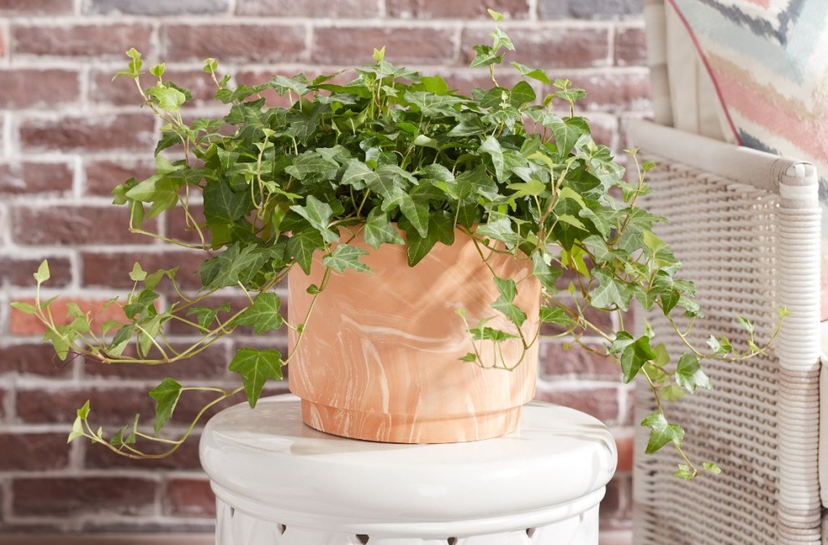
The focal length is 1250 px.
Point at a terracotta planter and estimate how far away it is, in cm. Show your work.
Pixel: (410, 348)
Edges: (290, 363), (537, 343)
Size in the image = sqrt((537 - 290)^2 + (363 - 343)^2) = 248 px
Real size ≈ 18.9 cm
Distance = focal length * real size / size in the image = 1250 * 18.9 / 248 = 95.3 cm
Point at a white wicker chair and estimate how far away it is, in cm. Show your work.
Pixel: (749, 397)
Edges: (735, 148), (742, 542)
Size in the image = sqrt((742 - 735)^2 + (542 - 148)^2) = 394 px
Real size ≈ 37.4 cm
Distance = focal length * real size / size in the image = 1250 * 37.4 / 394 = 118.7 cm
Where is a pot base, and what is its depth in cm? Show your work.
Pixel: (409, 424)
Edges: (303, 420), (517, 428)
Size in the image = sqrt((517 - 303)^2 + (428 - 420)^2) = 214 px
Real size ≈ 16.7 cm
Distance = focal length * real size / size in the image = 1250 * 16.7 / 214 = 97.5 cm
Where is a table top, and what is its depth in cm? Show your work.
Pixel: (406, 471)
Edges: (204, 462), (614, 468)
Size in the image = sqrt((614 - 204)^2 + (468 - 462)^2) = 410 px
Real size ≈ 30.8 cm
Distance = focal length * real size / size in the image = 1250 * 30.8 / 410 = 93.9 cm
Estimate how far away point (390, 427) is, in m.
0.972
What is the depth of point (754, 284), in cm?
116.4
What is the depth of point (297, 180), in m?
0.956
